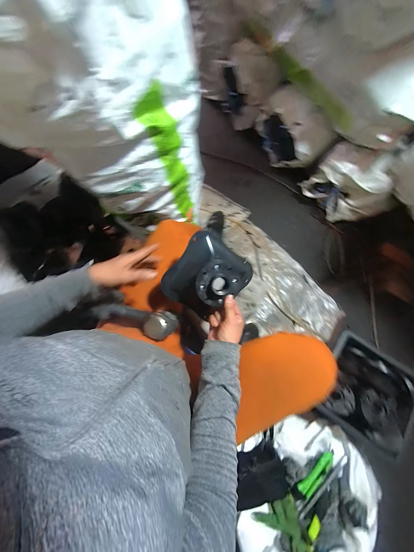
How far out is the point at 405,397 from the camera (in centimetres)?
53.3

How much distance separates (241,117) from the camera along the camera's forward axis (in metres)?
1.113

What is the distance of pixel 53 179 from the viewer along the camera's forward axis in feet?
3.537

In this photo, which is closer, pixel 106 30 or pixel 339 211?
pixel 106 30

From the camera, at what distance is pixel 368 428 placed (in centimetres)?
52.0

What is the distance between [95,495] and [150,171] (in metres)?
0.542

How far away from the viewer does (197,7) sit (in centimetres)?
102.2

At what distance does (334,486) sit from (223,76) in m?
1.822

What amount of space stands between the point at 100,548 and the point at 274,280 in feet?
2.933

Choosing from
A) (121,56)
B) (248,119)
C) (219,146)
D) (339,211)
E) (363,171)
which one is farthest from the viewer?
(219,146)

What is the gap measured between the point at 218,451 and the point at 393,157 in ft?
3.533

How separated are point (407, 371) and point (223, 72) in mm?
1590

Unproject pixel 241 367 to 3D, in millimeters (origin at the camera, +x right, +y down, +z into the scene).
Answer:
(75, 198, 415)

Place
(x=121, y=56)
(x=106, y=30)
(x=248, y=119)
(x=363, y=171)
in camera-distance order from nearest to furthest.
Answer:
(x=106, y=30)
(x=121, y=56)
(x=363, y=171)
(x=248, y=119)

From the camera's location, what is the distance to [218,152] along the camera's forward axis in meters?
1.286

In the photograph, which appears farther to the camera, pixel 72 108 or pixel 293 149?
pixel 293 149

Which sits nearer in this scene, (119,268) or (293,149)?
(119,268)

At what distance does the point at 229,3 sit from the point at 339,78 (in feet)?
2.379

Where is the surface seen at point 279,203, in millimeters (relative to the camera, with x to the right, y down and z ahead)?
(396, -393, 1042)

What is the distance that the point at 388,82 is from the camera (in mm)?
606

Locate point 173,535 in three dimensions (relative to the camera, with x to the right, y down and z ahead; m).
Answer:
(-0.026, 0.197, 0.145)

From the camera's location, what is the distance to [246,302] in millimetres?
639

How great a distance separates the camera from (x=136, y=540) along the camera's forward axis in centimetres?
12.7
